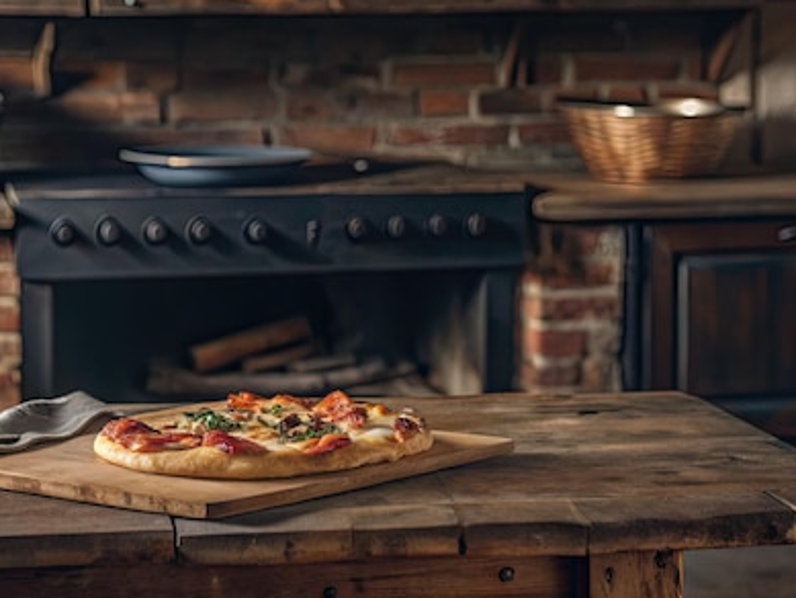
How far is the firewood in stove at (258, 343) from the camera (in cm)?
443.4
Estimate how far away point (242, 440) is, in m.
2.107
